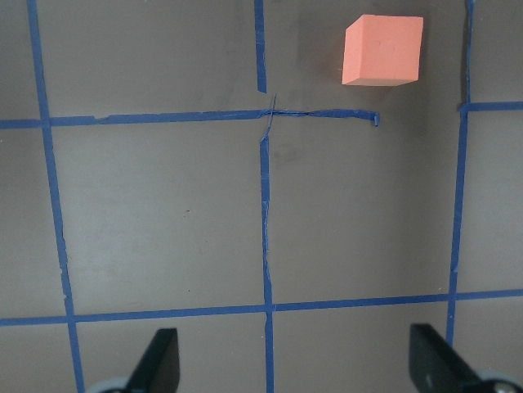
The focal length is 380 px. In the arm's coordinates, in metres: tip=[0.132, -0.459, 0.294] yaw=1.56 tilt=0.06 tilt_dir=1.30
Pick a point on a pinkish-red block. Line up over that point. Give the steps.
Pinkish-red block: pixel (382, 44)
Where the gripper would land: (260, 216)
Error right in the image ≈ 0.120 m
Error up in the image ≈ 0.177 m
Image right, in the arm's axes = (cos(yaw), sin(yaw)) = (cos(1.56), sin(1.56)) = (0.011, 1.000)
Image up, in the arm's axes = (-sin(yaw), cos(yaw)) = (-1.000, 0.011)
Move = error right * image right + error up * image up = 0.120 * (0.011, 1.000) + 0.177 * (-1.000, 0.011) = (-0.176, 0.122) m
Target = tip + move = (0.132, -0.459) + (-0.176, 0.122) = (-0.044, -0.337) m
Distance to move = sqrt((-0.176)^2 + 0.122^2) = 0.214 m
Already lined up (within 0.02 m)? 0.214 >= 0.02, so no
